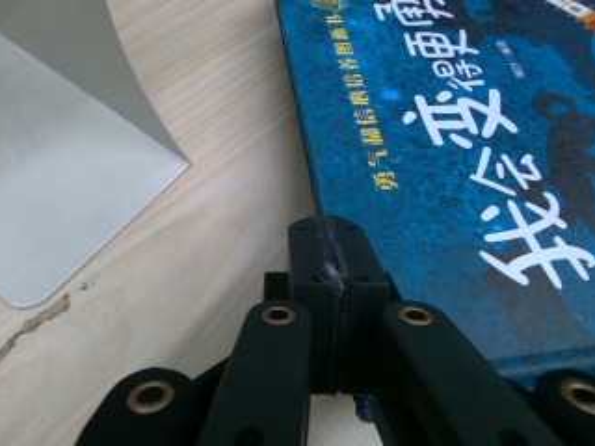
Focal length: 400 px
camera to the surface at [566, 270] distance pls
Measure in mm. Answer in JSON.
Answer: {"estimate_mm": 117}
For this image, determine the depth of the surface at [149, 402]. Measure in mm. Answer in JSON.
Answer: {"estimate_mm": 56}
Distance between the surface at [34, 341] and the surface at [73, 203] please
Measure in mm. Answer in JSON.
Answer: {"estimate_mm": 55}
Camera distance of the surface at [34, 341] (mm)? Answer in JSON.
Answer: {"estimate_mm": 133}
Estimate the true distance between the surface at [199, 326] and the surface at [149, 402]. Measure in mm. Answer in JSON.
Answer: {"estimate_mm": 88}
From where this photo was taken, how far away is the surface at [73, 203] (mm)? Answer in JSON.
Answer: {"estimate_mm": 159}
What is the Euclidean distance between the surface at [566, 270] and the surface at [49, 300] (mm)? Answer in JSON.
Answer: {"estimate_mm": 168}
Along the viewing direction, how far away is the surface at [93, 389] (mm)? Answer in JSON.
Answer: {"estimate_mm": 128}
